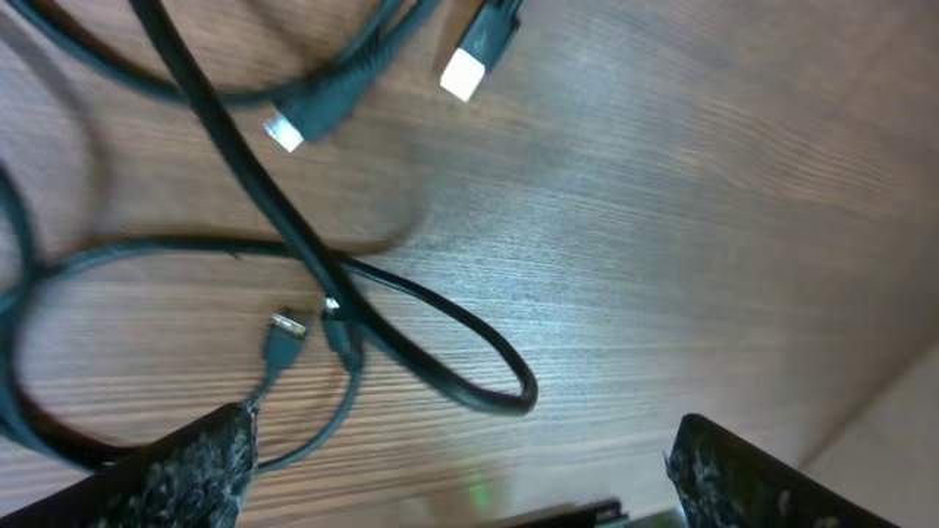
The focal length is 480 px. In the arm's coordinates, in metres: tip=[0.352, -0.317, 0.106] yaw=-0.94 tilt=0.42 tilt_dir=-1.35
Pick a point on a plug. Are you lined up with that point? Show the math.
Plug: pixel (490, 31)
Where the gripper would land: (355, 190)
Offset right in the picture ≈ 0.051 m
Offset up in the picture ≈ 0.054 m
Picture right, in the arm's axes = (cos(yaw), sin(yaw)) = (cos(-0.94), sin(-0.94)) = (0.590, -0.808)
Picture up, in the arm's axes = (-sin(yaw), cos(yaw)) = (0.808, 0.590)
Move = offset right × picture right + offset up × picture up = 0.051 × (0.590, -0.808) + 0.054 × (0.808, 0.590) = (0.074, -0.009) m
New position = tip + move = (0.352, -0.317) + (0.074, -0.009) = (0.426, -0.326) m
Length of the move = √(0.074² + (-0.009)²) = 0.075 m
Lined up (within 0.02 m)? 0.075 ≥ 0.02, so no
